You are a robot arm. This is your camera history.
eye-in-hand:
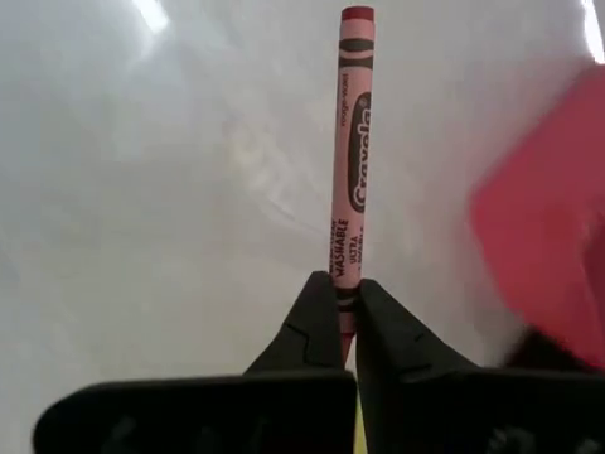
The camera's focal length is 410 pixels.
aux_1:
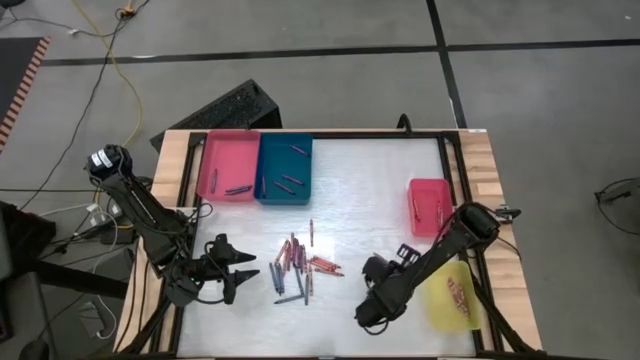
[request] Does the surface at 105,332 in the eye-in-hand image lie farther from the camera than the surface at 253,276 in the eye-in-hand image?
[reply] Nope.
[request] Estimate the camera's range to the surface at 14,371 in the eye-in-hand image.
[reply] About 11.5 cm.
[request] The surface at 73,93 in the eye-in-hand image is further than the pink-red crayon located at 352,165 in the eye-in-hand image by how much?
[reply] 2.0 cm, approximately.
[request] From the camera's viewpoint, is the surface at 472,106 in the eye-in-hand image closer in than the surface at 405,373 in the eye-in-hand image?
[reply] Nope.
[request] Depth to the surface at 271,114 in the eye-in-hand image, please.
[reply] Roughly 14.7 cm.
